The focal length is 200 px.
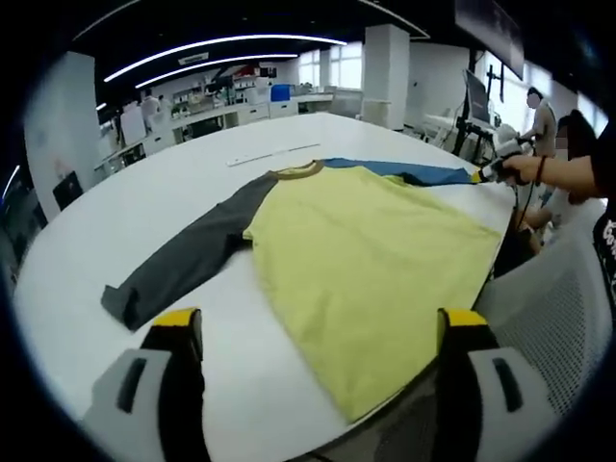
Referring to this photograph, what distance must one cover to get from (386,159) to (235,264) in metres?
0.48

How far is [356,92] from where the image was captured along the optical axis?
230.2 cm

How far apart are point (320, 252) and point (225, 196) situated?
240mm

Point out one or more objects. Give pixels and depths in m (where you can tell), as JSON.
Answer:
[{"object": "grey sleeve", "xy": [188, 255], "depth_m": 0.250}, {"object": "collar", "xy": [298, 171], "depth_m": 0.432}, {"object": "grey mesh chair", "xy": [553, 308]}, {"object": "thin pale strip", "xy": [272, 154], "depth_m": 0.556}, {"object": "garment", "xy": [371, 250], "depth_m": 0.262}, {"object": "white table", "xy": [115, 221]}]

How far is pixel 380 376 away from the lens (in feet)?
0.46

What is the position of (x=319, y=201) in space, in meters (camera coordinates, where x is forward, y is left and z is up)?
(0.348, -0.004, 0.044)

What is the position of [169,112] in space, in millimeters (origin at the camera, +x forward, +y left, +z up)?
(1590, 1689, 1323)

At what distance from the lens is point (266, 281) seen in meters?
0.22

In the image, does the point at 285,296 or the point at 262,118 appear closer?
the point at 285,296

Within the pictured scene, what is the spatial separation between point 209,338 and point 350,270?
0.18 metres

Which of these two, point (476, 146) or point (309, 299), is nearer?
point (309, 299)

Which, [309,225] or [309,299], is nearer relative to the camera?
[309,299]

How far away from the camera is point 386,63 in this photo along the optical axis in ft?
9.71

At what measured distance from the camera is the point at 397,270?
234mm

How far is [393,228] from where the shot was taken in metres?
0.29

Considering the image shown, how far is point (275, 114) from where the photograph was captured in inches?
86.87

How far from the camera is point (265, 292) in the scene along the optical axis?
0.21m

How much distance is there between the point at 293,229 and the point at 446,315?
23.6 centimetres
